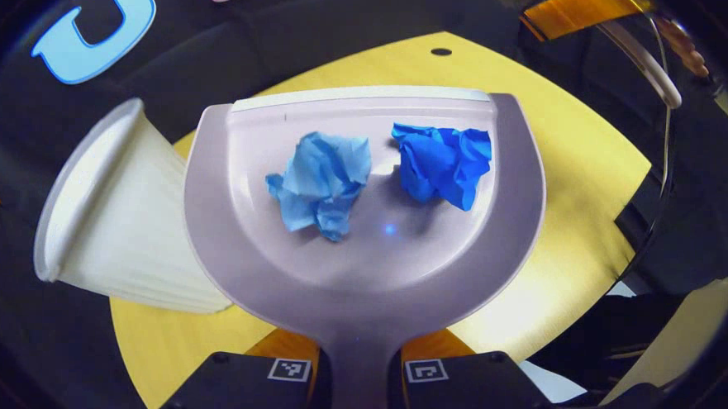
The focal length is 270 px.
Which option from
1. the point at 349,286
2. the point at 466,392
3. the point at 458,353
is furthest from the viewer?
the point at 349,286

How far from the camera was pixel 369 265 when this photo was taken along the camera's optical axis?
13.6 centimetres

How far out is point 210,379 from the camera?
5.4cm

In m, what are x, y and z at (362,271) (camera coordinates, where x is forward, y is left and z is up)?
(0.135, 0.001, -0.040)

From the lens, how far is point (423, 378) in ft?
0.213

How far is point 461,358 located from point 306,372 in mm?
53

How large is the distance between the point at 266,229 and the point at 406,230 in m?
0.078

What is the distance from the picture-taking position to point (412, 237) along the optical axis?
13.9 cm

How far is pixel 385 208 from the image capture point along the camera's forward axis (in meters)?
0.142

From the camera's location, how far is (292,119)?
0.146 m

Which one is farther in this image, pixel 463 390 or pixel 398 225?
pixel 398 225

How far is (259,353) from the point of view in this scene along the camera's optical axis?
0.084 metres

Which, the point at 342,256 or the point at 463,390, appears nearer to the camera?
the point at 463,390

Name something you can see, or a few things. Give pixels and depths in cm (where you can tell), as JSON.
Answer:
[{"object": "yellow worktop", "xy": [574, 178]}, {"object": "light blue paper ball", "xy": [321, 183]}, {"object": "dustpan", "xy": [368, 236], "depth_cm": 14.0}, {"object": "darker blue paper ball", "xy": [444, 164]}, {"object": "white garbage bin", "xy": [112, 212]}]

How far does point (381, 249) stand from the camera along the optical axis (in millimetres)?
138

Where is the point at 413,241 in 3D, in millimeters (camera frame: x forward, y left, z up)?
(138, -27, -23)

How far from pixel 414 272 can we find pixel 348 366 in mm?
66

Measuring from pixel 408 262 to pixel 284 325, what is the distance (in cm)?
7.2
